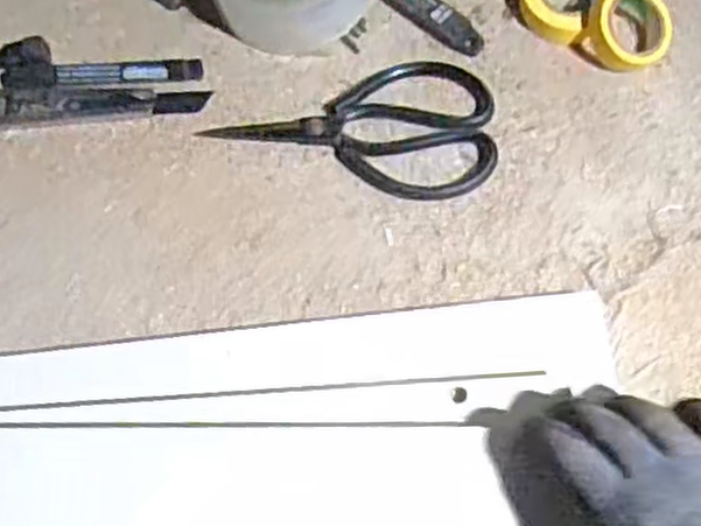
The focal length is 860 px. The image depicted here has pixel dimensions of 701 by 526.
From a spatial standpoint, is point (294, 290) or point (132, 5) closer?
point (294, 290)

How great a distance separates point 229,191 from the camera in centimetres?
56.1

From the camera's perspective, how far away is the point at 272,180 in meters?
0.56

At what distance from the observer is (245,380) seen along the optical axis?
0.49 m

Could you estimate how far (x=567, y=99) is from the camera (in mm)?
579

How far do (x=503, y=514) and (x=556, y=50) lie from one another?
32.6 cm

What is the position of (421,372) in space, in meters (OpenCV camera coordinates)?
(0.042, 0.064, 0.498)

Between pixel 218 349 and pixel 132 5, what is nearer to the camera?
pixel 218 349

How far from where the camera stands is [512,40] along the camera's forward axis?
59.6 cm

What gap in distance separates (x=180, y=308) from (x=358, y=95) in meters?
0.18

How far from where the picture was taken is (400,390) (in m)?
0.48

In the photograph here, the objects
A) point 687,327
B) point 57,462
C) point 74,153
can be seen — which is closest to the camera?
point 57,462

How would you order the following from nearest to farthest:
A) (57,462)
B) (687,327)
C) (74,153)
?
(57,462) → (687,327) → (74,153)

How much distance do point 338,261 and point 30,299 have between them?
0.630ft

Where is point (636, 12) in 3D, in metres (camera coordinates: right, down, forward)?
(0.194, -0.170, 0.583)

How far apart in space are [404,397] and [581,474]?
0.13 m

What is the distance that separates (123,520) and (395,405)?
16.4cm

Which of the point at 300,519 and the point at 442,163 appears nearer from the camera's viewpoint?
the point at 300,519

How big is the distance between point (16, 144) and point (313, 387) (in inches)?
10.34

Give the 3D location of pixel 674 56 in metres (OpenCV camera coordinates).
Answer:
(0.223, -0.141, 0.587)

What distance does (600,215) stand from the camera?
0.55 meters

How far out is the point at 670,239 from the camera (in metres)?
0.54

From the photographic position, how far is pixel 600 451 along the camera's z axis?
385mm
